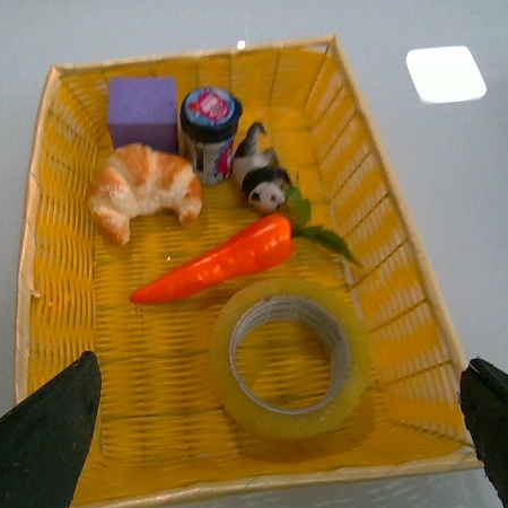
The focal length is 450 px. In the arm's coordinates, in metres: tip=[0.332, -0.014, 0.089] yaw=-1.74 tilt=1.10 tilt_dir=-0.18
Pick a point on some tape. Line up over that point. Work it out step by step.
Tape: at (277, 299)
Where the gripper would land: (239, 487)
Error right in the image: about 0.026 m
Error up in the image: about 0.122 m
Image right, in the arm's axes = (cos(yaw), sin(yaw)) = (cos(-1.74), sin(-1.74)) = (-0.168, -0.986)
Image up, in the arm's axes = (-sin(yaw), cos(yaw)) = (0.986, -0.168)
Move = error right * image right + error up * image up = 0.026 * (-0.168, -0.986) + 0.122 * (0.986, -0.168) = (0.116, -0.046) m
Target = tip + move = (0.332, -0.014) + (0.116, -0.046) = (0.448, -0.060) m
Length of the move = sqrt(0.116^2 + (-0.046)^2) = 0.125 m
Already lined up (within 0.02 m)? 0.125 >= 0.02, so no
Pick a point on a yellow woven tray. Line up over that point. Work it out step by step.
Yellow woven tray: at (166, 446)
Where the gripper would land: (239, 487)
Error right in the image: about -0.049 m
Error up in the image: about 0.034 m
Image right, in the arm's axes = (cos(yaw), sin(yaw)) = (cos(-1.74), sin(-1.74)) = (-0.168, -0.986)
Image up, in the arm's axes = (-sin(yaw), cos(yaw)) = (0.986, -0.168)
Move = error right * image right + error up * image up = -0.049 * (-0.168, -0.986) + 0.034 * (0.986, -0.168) = (0.042, 0.043) m
Target = tip + move = (0.332, -0.014) + (0.042, 0.043) = (0.374, 0.029) m
Length of the move = sqrt(0.042^2 + 0.043^2) = 0.060 m
Already lined up (within 0.02 m)? 0.060 >= 0.02, so no
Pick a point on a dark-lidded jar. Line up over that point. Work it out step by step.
Dark-lidded jar: at (211, 112)
Where the gripper would land: (239, 487)
Error right in the image: about -0.025 m
Error up in the image: about 0.263 m
Image right, in the arm's axes = (cos(yaw), sin(yaw)) = (cos(-1.74), sin(-1.74)) = (-0.168, -0.986)
Image up, in the arm's axes = (-sin(yaw), cos(yaw)) = (0.986, -0.168)
Move = error right * image right + error up * image up = -0.025 * (-0.168, -0.986) + 0.263 * (0.986, -0.168) = (0.264, -0.020) m
Target = tip + move = (0.332, -0.014) + (0.264, -0.020) = (0.596, -0.034) m
Length of the move = sqrt(0.264^2 + (-0.020)^2) = 0.265 m
Already lined up (within 0.02 m)? 0.265 >= 0.02, so no
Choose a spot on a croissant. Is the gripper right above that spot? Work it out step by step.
Croissant: at (141, 180)
Where the gripper would land: (239, 487)
Error right in the image: about -0.081 m
Error up in the image: about 0.229 m
Image right, in the arm's axes = (cos(yaw), sin(yaw)) = (cos(-1.74), sin(-1.74)) = (-0.168, -0.986)
Image up, in the arm's axes = (-sin(yaw), cos(yaw)) = (0.986, -0.168)
Move = error right * image right + error up * image up = -0.081 * (-0.168, -0.986) + 0.229 * (0.986, -0.168) = (0.239, 0.041) m
Target = tip + move = (0.332, -0.014) + (0.239, 0.041) = (0.571, 0.027) m
Length of the move = sqrt(0.239^2 + 0.041^2) = 0.242 m
Lined up (within 0.02 m)? 0.242 >= 0.02, so no
